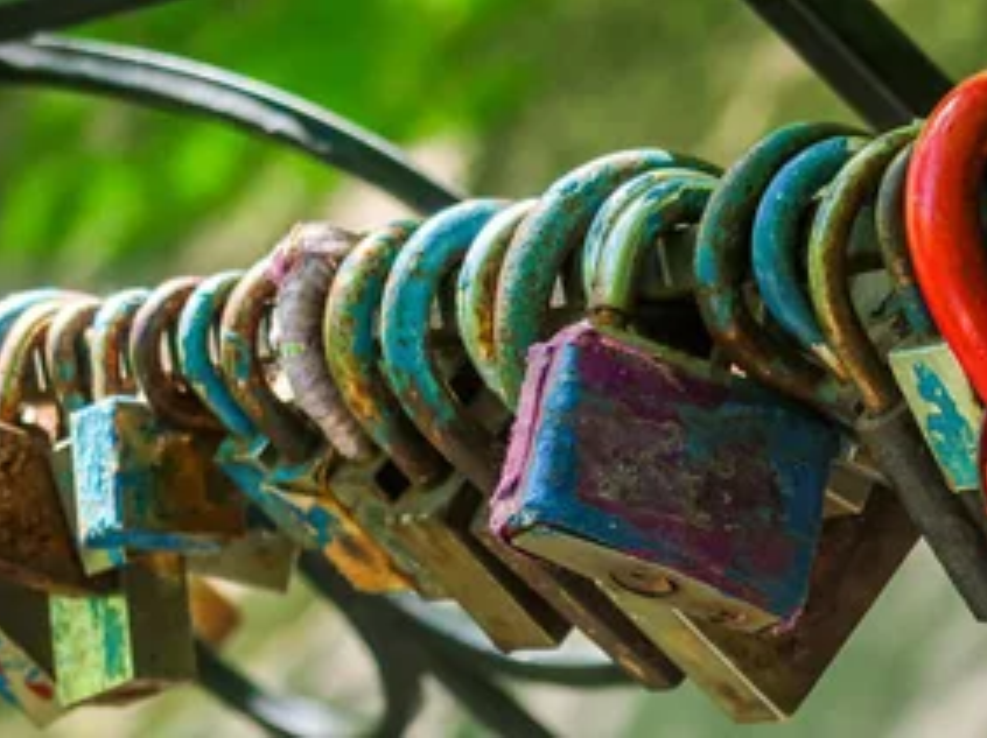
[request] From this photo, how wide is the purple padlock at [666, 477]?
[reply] Maybe 4.9 cm.
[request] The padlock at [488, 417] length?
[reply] 8.4 cm, roughly.
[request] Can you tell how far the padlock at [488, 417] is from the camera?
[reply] About 71.5 cm from the camera.
